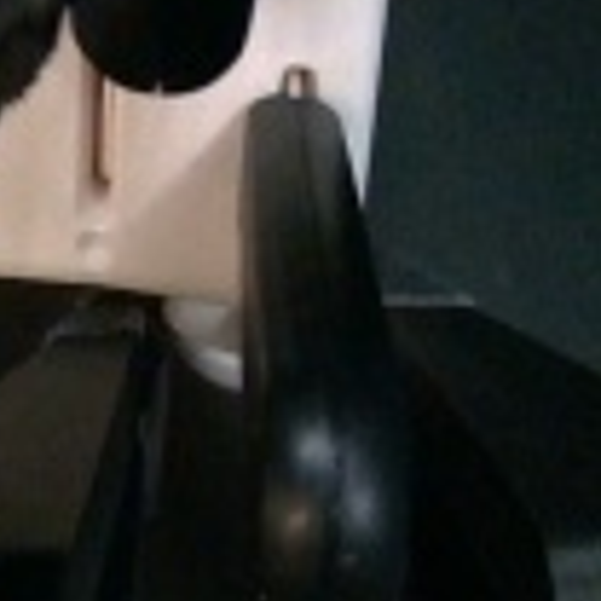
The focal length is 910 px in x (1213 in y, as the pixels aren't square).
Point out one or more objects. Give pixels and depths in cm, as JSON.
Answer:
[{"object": "block", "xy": [43, 193], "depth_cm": 11.4}]

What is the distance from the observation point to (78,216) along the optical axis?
115mm

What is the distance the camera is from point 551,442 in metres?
0.089

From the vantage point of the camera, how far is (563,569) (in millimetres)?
76

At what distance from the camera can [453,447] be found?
95mm

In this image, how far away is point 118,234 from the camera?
0.116m

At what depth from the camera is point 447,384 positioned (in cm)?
10.0

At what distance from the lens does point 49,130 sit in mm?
112
